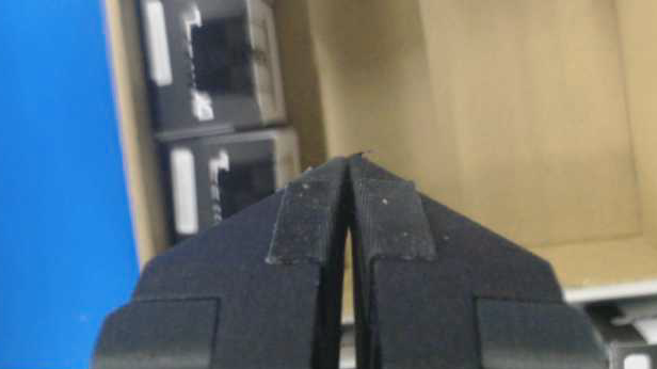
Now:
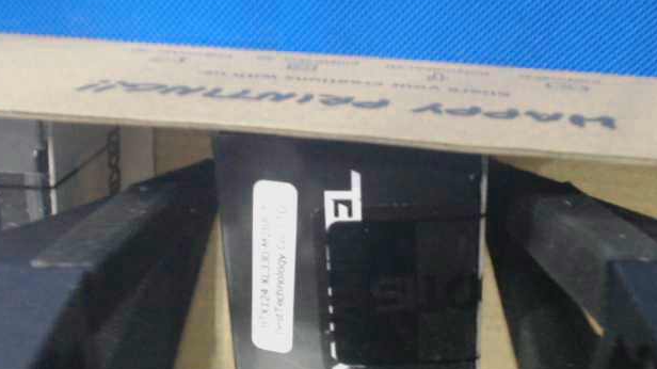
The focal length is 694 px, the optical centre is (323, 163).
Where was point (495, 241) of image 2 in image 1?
on the gripper
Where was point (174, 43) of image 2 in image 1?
out of view
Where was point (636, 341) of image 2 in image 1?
on the gripper
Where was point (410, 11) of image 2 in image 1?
out of view
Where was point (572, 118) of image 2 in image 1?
out of view
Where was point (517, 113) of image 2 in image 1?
out of view
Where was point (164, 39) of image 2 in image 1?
out of view
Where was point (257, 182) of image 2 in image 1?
out of view
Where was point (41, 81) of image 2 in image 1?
out of view
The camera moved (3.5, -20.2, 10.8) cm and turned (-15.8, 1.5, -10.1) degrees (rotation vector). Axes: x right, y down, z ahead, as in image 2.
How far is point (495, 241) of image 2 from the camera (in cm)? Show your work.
Same point in image 1: it moves with the camera, so can't triangulate
Depth: about 13.7 cm
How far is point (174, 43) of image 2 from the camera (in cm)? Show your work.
Same point in image 1: out of view, so can't triangulate
Depth: about 17.3 cm
